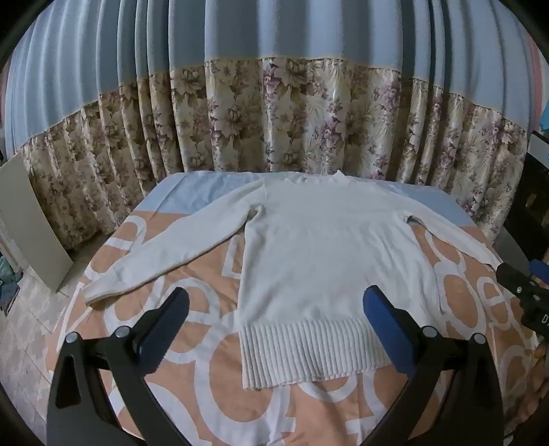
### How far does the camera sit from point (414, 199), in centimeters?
52.0 centimeters

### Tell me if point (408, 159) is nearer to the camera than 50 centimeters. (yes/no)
no

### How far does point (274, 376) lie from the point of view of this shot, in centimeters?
20.4 centimeters

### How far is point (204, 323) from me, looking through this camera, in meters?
0.268 meters

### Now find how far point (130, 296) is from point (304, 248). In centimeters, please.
33.2 centimeters

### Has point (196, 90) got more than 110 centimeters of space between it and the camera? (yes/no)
no

